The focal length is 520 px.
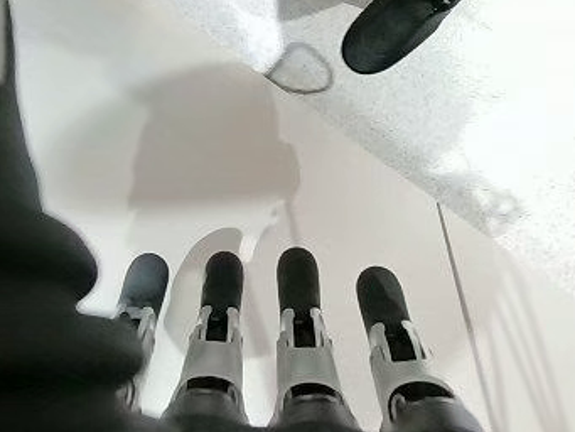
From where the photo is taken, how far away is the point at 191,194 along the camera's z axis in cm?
27.1

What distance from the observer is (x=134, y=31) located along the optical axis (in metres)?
0.412

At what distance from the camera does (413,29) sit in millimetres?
554

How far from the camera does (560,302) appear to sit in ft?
1.744

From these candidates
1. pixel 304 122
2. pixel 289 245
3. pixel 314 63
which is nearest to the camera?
pixel 289 245

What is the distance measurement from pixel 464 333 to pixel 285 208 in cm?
13.5

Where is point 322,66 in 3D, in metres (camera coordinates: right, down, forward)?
(0.042, -0.177, 0.616)

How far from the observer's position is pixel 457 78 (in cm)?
59.9

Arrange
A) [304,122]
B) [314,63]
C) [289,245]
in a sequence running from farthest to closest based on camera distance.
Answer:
[314,63] > [304,122] > [289,245]

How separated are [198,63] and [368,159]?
0.190 metres

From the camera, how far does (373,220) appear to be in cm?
41.0

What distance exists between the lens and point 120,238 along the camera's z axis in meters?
0.207

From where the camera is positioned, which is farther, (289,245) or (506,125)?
(506,125)

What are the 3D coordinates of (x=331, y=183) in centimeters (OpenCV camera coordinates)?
(3.4, -2.7, 41.7)

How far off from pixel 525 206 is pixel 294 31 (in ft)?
1.083

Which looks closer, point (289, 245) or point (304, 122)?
point (289, 245)

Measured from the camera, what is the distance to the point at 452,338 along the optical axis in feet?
1.096

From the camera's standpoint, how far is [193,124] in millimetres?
343

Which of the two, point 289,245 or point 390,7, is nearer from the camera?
point 289,245

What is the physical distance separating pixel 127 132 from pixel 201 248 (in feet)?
0.288

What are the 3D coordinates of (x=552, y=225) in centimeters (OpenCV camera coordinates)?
(29.3, 0.7, 63.7)

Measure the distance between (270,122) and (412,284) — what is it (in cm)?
18.0

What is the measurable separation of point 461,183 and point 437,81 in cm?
12.1
